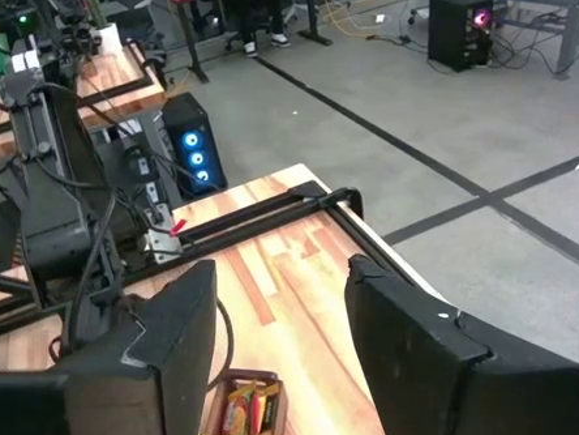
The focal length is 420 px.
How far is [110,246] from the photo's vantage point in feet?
1.349

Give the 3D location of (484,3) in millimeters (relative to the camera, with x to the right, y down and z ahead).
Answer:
(1438, -1590, 3245)

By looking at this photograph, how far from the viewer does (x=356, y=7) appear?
214.53 inches

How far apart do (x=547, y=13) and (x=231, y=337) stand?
12.208 ft

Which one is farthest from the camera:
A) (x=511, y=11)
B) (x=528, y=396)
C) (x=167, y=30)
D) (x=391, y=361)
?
(x=167, y=30)

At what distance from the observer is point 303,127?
3131 mm

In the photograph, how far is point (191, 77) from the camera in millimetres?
4538

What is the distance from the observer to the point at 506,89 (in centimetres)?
309.4

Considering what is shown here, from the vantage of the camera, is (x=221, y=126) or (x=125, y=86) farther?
(x=221, y=126)

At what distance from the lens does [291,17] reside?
5.496 m

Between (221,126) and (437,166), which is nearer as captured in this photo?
(437,166)

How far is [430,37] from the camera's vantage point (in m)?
3.658

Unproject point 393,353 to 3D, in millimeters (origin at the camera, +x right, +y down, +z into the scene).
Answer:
(19, 26, 83)

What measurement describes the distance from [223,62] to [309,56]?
3.437 feet

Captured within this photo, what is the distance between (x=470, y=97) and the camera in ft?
10.141

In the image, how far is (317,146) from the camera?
286.4cm

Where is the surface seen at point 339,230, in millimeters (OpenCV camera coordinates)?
(88, 23, 784)

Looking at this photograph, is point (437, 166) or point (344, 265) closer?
point (344, 265)

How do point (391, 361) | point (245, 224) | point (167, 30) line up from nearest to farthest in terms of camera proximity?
point (391, 361), point (245, 224), point (167, 30)

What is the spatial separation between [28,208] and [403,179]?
221.7 centimetres

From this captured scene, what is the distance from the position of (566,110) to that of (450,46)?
1.102 metres

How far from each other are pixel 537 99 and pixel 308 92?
167.1 cm

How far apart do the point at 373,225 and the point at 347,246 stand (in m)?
1.425
